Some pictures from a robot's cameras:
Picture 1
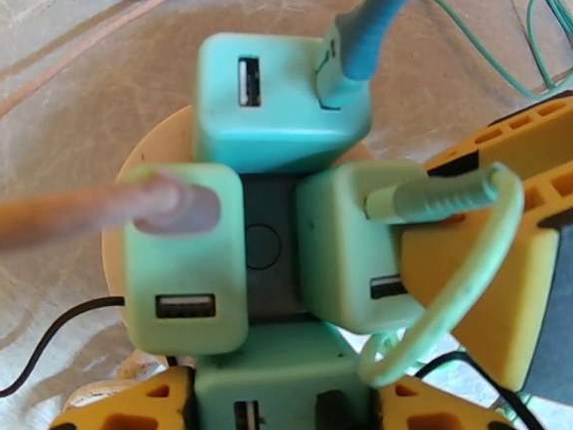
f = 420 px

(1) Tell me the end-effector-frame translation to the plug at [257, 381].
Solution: 0.006 m left / 0.013 m up / 0.008 m back
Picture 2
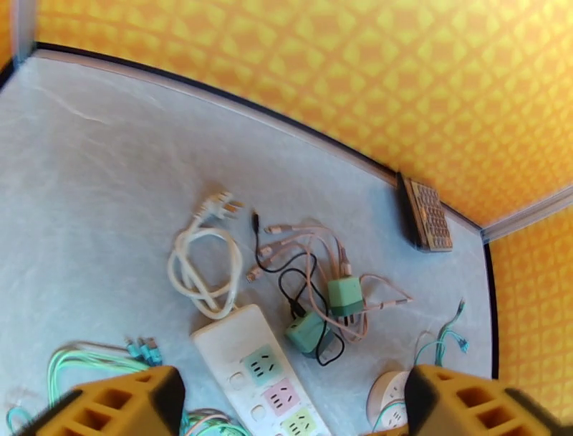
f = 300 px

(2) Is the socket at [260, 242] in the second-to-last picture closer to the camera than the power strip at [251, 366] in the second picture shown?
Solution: yes
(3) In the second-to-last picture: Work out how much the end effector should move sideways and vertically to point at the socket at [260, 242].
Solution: 0.006 m left / 0.017 m up
